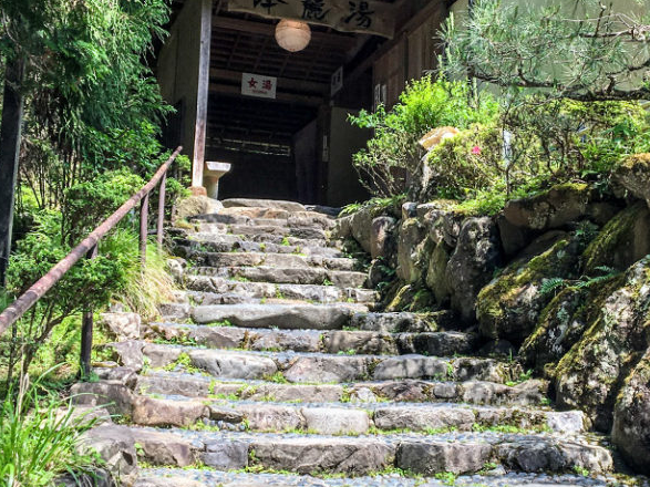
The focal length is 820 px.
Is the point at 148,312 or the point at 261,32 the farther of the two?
the point at 261,32

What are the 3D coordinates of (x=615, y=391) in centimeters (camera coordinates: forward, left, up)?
(486, -176, -90)

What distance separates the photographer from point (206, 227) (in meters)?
9.25

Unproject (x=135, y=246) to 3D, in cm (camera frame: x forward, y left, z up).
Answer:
(667, 149, -2)

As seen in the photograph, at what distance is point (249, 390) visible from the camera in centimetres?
529

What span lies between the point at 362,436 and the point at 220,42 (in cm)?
1100

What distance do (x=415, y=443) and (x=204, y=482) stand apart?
3.87 feet

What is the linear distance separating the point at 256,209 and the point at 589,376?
19.7 ft

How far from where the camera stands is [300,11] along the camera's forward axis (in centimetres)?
1189

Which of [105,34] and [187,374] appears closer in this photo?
[187,374]

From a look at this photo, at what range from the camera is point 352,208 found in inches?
385

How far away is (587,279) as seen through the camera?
553cm

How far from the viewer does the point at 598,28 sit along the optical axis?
18.7ft

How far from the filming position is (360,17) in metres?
12.3

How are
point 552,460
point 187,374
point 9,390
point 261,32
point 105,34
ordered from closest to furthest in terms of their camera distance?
1. point 9,390
2. point 552,460
3. point 187,374
4. point 105,34
5. point 261,32

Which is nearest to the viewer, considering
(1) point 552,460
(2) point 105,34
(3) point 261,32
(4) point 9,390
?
(4) point 9,390

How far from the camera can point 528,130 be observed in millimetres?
6438

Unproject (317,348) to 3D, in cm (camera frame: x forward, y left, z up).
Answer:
(627, 5, -79)

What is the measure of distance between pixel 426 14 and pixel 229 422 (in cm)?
813

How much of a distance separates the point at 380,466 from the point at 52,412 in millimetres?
1749

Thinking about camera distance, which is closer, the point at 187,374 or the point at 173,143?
the point at 187,374

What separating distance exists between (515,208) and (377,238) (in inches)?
97.2

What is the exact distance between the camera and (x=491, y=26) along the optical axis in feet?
19.2
